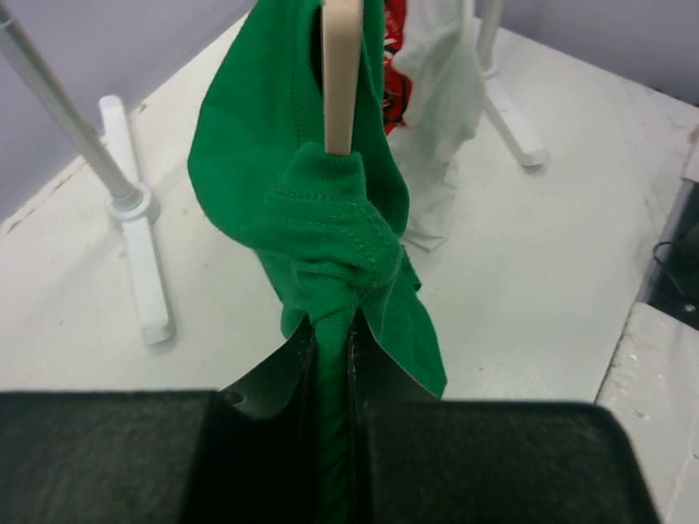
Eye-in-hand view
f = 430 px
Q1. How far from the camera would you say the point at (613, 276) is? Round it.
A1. 50 cm

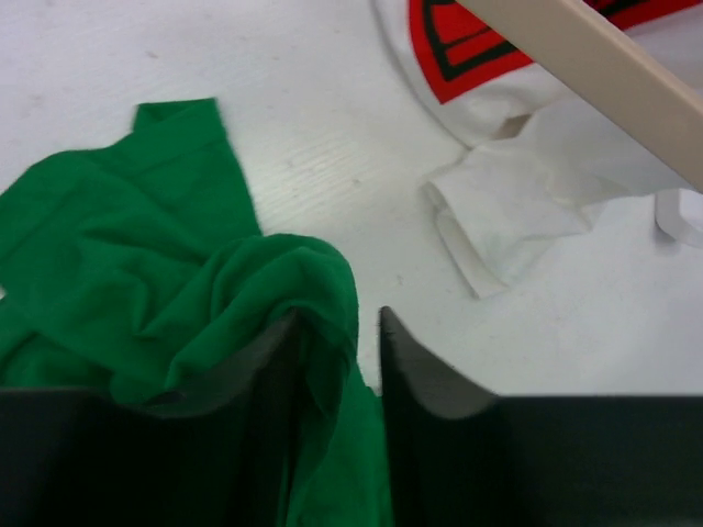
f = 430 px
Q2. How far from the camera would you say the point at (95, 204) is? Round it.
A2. 20 cm

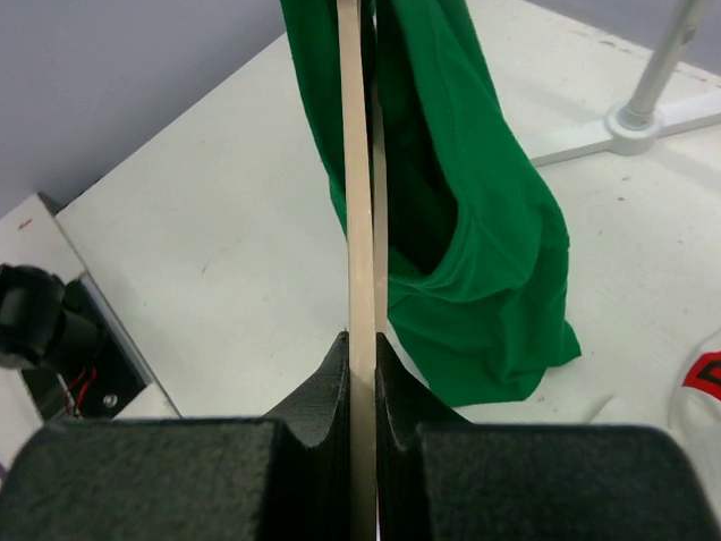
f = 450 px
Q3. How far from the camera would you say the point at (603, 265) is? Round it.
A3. 44 cm

